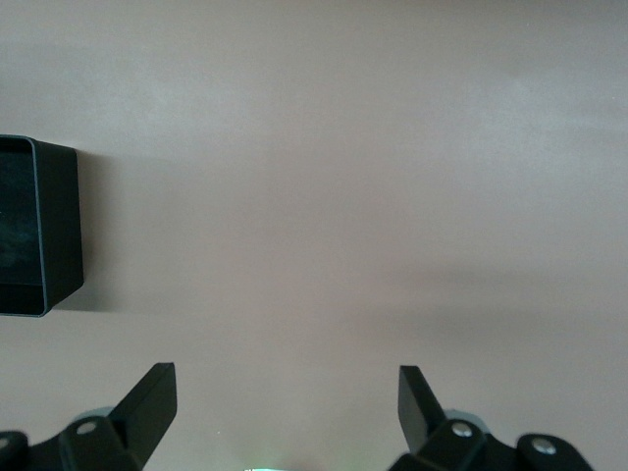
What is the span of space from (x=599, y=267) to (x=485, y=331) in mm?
207

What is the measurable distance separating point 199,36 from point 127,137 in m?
0.184

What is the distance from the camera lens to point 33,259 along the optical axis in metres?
0.594

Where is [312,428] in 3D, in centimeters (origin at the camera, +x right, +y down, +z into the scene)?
(-0.7, 33.1, 65.3)

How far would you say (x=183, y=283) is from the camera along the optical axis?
60.8 cm

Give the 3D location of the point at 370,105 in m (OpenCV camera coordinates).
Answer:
(0.080, -0.196, 0.564)

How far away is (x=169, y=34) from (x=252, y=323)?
1.489 feet

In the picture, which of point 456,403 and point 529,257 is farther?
point 456,403

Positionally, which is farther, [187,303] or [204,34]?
[187,303]

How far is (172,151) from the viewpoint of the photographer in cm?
57.4

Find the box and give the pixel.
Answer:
(39, 231)

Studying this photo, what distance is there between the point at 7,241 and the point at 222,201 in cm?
34.5

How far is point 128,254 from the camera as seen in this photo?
600 millimetres

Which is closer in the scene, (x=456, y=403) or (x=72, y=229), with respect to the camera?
(x=72, y=229)

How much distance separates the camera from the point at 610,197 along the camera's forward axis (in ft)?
1.929

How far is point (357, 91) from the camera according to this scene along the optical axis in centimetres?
56.1

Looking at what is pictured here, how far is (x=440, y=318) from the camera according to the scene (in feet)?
2.034

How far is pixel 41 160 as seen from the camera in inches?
19.27
